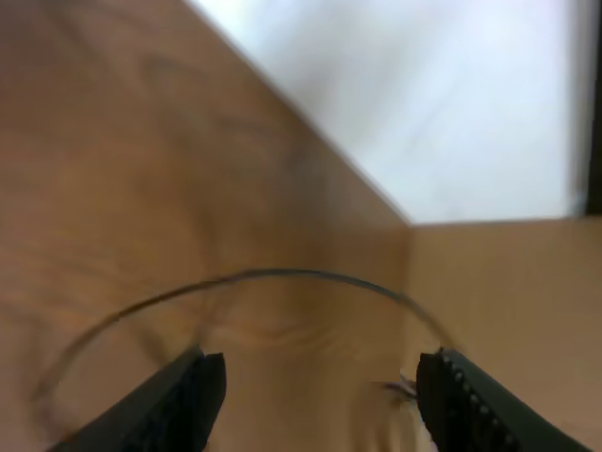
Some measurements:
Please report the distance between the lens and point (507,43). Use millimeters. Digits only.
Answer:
435
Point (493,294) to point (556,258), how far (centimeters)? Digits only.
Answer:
15.1
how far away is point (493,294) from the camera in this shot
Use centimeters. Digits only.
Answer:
89.1
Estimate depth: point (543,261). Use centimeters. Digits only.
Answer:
85.3
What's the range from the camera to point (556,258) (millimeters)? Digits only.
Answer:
841
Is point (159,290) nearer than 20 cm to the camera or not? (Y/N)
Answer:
N
